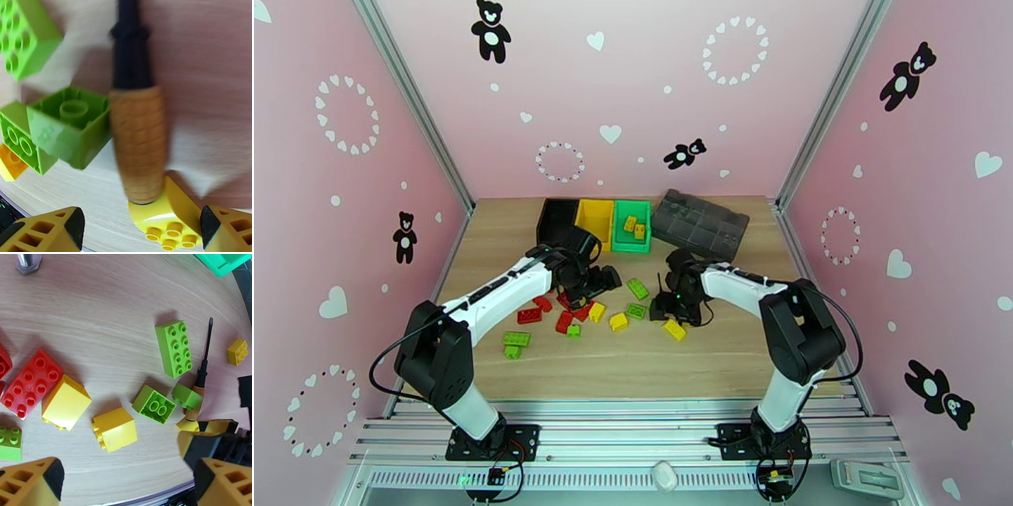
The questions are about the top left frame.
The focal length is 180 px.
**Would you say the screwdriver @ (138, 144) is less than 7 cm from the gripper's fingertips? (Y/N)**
Y.

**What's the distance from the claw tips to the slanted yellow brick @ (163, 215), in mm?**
14

